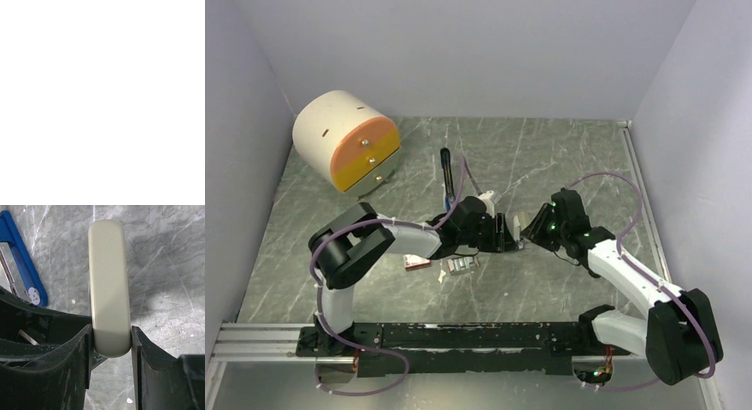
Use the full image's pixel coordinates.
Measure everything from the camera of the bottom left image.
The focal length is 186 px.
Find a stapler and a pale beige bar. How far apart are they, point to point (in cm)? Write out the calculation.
Stapler: pixel (22, 269), depth ≈ 27.7 cm
Pale beige bar: pixel (109, 282), depth ≈ 13.5 cm
Difference across the image ≈ 14.5 cm
Depth difference = 27.7 - 13.5 = 14.2 cm
Total distance = √(difference across the image² + depth difference²) = √(14.5² + 14.2²) = 20.3 cm
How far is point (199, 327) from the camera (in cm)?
17.9
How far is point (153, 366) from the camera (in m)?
0.064
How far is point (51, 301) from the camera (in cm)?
28.7
